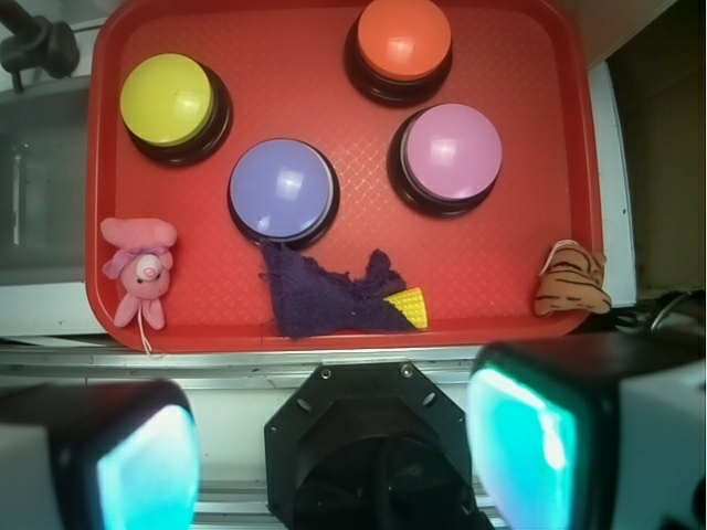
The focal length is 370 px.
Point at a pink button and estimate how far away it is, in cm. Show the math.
Pixel: (452, 150)
Opposite edges: (401, 155), (502, 155)
Size in the image = 502 - 401 = 101 px
Actual size ≈ 7.2 cm
Depth = focal length × actual size / size in the image = 370 × 7.2 / 101 = 26.4 cm
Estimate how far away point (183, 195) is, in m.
0.28
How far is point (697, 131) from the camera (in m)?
0.23
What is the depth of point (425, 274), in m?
0.28
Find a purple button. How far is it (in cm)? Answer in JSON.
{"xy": [284, 188], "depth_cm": 25.8}
